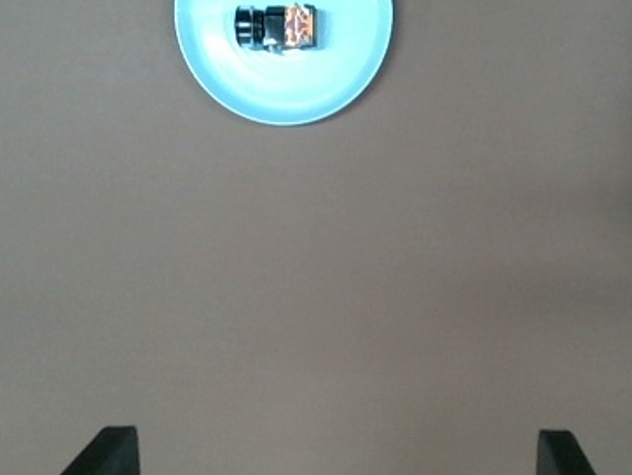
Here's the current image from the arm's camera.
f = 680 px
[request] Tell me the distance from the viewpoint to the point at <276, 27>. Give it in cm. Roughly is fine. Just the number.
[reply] 56
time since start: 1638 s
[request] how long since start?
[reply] It has been 1638 s since start.
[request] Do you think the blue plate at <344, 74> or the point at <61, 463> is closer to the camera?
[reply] blue plate at <344, 74>
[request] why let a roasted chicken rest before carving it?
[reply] Resting helps the meat hold on to its juices when it's cut.
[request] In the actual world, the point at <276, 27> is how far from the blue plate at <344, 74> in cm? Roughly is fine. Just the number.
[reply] 7
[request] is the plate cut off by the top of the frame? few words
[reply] Yes, at the top edge.
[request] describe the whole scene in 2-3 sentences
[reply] A light blue plate sits at the top of the frame on a plain grey-brown surface, holding a small black object with an orange-brown patterned section. Two dark gripper fingertips show at the bottom left and bottom right. The rest of the surface is empty.
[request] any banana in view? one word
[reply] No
